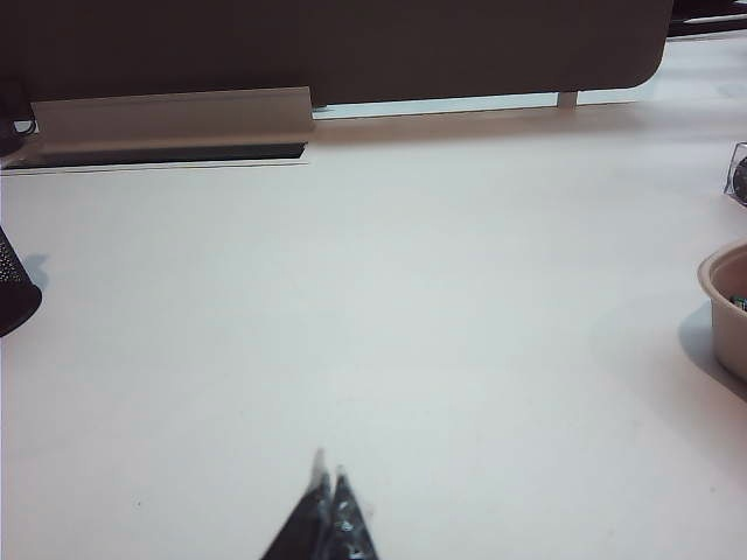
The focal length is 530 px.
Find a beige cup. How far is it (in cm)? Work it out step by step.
Pixel: (721, 273)
Opposite edges: (722, 249), (722, 364)
Apparent span = 364 − 249 = 115 px
Actual span ≈ 6.2 cm
Depth = focal length × actual span ÷ apparent span = 530 × 6.2 ÷ 115 = 28.6 cm
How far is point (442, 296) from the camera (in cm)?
36.2
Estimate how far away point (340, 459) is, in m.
0.258
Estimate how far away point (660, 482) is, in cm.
23.5
